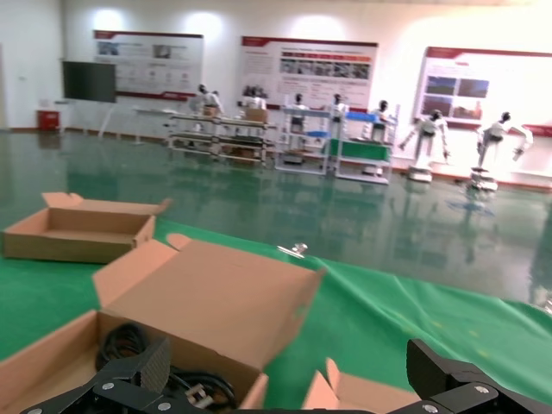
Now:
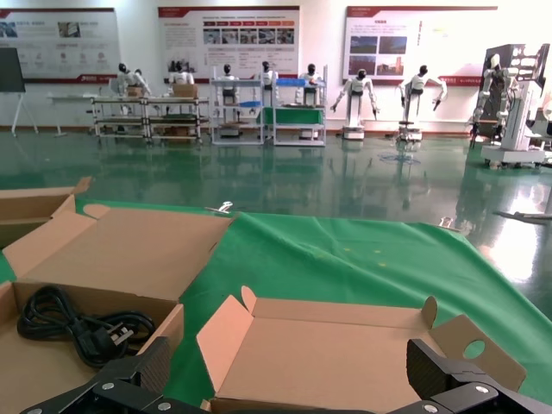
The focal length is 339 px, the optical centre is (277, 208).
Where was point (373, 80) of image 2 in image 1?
[448, 122]
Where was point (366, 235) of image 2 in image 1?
[456, 309]
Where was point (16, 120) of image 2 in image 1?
[104, 127]
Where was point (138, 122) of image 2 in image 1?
[208, 140]
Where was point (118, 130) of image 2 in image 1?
[189, 145]
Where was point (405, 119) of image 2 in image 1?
[479, 166]
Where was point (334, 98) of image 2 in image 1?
[403, 137]
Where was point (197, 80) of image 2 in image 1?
[268, 106]
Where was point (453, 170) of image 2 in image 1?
[529, 227]
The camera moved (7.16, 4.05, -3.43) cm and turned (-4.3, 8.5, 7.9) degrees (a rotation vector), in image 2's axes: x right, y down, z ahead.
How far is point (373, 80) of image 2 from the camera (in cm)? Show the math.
Match in image 1: (448, 122)
Lens distortion: small
Corrected for the turn = (448, 122) rotated by (4.3, -8.5, -7.9) degrees = (378, 82)
Shift in x = 378 - 373 = 5 px, too small to triangulate
Depth ≈ 548.1 cm
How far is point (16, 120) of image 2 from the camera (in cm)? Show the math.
Match in image 1: (104, 127)
Lens distortion: small
Corrected for the turn = (104, 127) rotated by (4.3, -8.5, -7.9) degrees = (18, 122)
Shift in x = 18 - 16 = 2 px, too small to triangulate
Depth ≈ 610.2 cm
